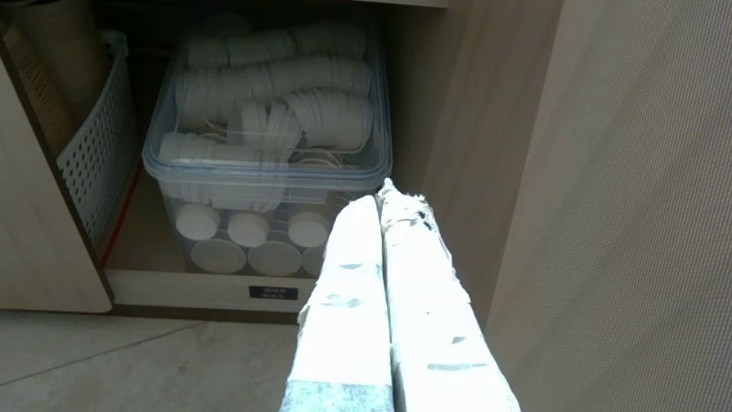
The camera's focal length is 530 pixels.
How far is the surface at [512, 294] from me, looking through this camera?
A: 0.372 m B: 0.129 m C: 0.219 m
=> A
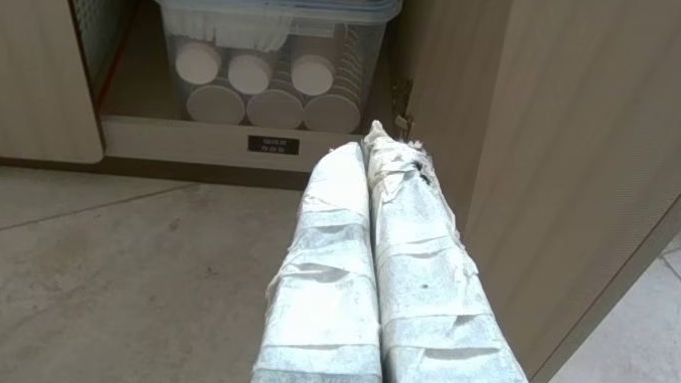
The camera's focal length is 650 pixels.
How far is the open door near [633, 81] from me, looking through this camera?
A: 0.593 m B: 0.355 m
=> B
